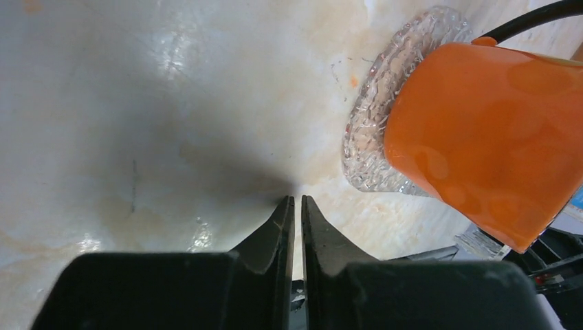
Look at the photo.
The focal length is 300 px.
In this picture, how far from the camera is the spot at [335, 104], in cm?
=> 14 centimeters
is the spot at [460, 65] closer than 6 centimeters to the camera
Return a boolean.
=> false
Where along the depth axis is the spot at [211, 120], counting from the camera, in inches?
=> 4 inches
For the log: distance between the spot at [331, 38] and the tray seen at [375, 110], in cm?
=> 6 centimeters
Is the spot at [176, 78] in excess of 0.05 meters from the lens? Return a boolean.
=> true
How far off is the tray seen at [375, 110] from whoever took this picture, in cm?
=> 16 centimeters
